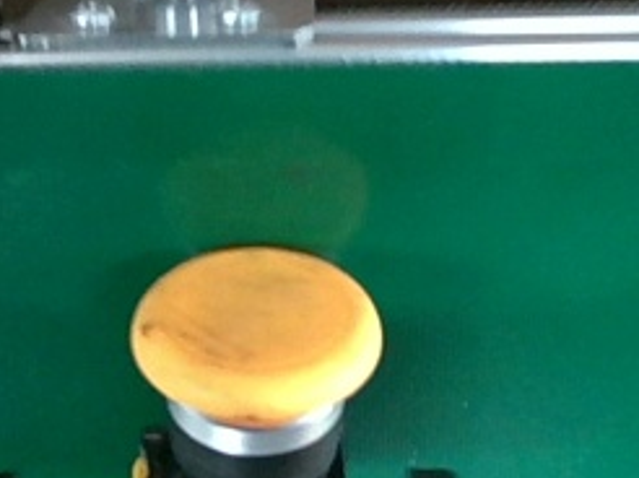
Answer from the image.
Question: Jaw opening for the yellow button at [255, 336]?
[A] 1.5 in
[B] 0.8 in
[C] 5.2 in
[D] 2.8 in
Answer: [A]

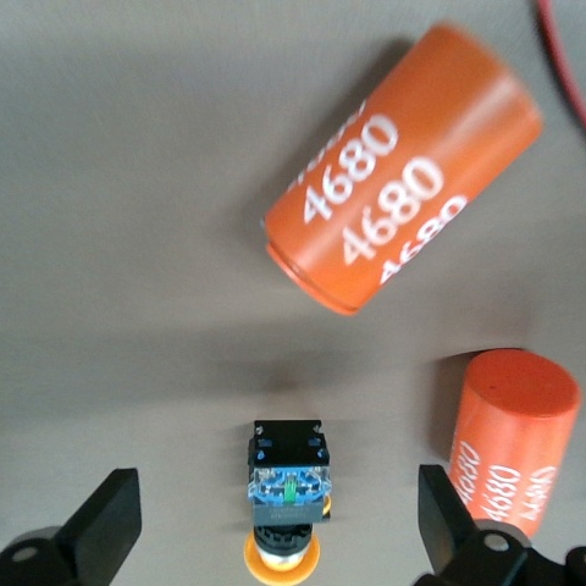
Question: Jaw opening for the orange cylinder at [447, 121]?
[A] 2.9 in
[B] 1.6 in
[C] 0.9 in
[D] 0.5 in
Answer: [B]

